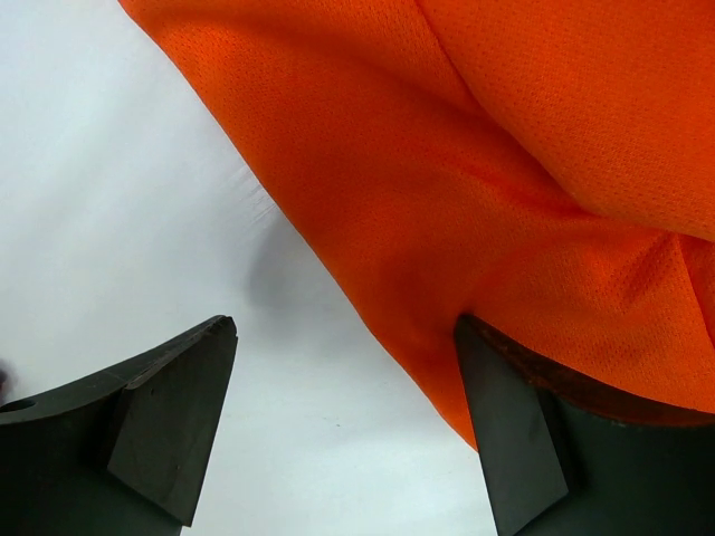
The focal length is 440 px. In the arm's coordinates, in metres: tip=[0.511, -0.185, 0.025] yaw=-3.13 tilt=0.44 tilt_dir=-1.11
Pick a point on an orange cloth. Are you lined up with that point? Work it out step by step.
Orange cloth: pixel (499, 161)
Going straight down, the gripper lands at: (348, 309)
Gap right in the image ≈ 0.044 m
Gap up in the image ≈ 0.057 m
Image right, in the arm's axes = (cos(yaw), sin(yaw)) = (cos(-3.13), sin(-3.13)) = (-1.000, -0.012)
Image up, in the arm's axes = (-sin(yaw), cos(yaw)) = (0.012, -1.000)
Move = gap right × image right + gap up × image up = 0.044 × (-1.000, -0.012) + 0.057 × (0.012, -1.000) = (-0.043, -0.058) m
Goal = tip + move = (0.511, -0.185) + (-0.043, -0.058) = (0.468, -0.243) m
Distance to move = √((-0.043)² + (-0.058)²) = 0.072 m
Lined up (within 0.02 m)? 0.072 ≥ 0.02, so no
